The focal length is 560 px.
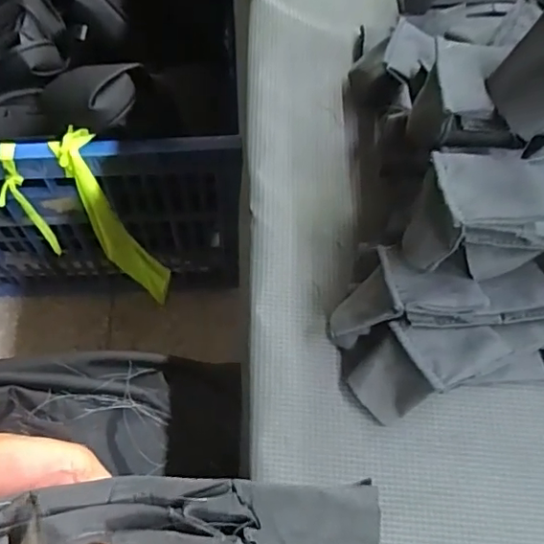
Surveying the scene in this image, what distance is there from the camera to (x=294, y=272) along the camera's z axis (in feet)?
1.229

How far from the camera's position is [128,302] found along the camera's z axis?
4.139 ft

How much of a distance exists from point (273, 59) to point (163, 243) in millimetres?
731

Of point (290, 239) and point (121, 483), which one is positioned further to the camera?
point (290, 239)

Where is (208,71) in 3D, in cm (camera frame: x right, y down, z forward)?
(-11.1, -34.3, 97.3)

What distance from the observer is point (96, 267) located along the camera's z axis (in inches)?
45.76

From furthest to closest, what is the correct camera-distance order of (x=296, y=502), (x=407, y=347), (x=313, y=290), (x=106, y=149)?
(x=106, y=149) → (x=313, y=290) → (x=407, y=347) → (x=296, y=502)

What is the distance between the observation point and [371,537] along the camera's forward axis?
0.210 m

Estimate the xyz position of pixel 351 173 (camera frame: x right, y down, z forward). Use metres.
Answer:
(0.057, -0.072, 0.422)

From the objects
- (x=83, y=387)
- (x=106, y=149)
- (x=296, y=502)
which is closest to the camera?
(x=296, y=502)

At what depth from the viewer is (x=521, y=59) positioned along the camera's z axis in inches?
11.46

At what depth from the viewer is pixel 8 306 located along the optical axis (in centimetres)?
122.4

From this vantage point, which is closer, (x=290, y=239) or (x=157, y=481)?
(x=157, y=481)

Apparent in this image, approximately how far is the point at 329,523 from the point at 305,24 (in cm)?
39.8

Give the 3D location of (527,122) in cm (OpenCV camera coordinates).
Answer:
(12.8, -7.5, 30.0)

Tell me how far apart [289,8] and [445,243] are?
284 millimetres

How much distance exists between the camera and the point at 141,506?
20.9 centimetres

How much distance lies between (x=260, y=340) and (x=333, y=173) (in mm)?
140

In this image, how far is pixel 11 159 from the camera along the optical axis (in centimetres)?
76.5

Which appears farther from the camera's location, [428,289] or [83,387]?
[83,387]

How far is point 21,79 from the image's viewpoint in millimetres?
855

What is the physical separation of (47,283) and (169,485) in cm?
112.9

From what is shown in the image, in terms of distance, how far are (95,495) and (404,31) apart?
35.8 cm
